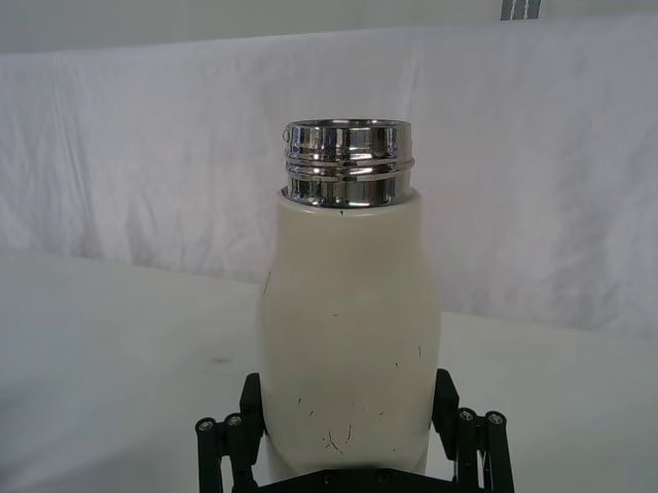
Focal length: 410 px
Distance of the spot at pixel column 168, row 210 from camera < 40 cm? no
what depth is the spot at pixel column 83, row 159 at 64.7 cm
What's the as-the-crow-flies distance from the spot at pixel column 489, row 19 to the spot at pixel column 77, row 295? 70.7 cm
Depth to the spot at pixel column 60, row 478, please. 26.8 cm
In this picture, how far from the camera is the spot at pixel column 77, row 295? 52.0 cm
which one closer to camera, the spot at pixel column 246, row 470 or the spot at pixel column 144, row 463? the spot at pixel column 246, row 470
Estimate the camera's range to the spot at pixel column 489, row 19. 60.9 cm
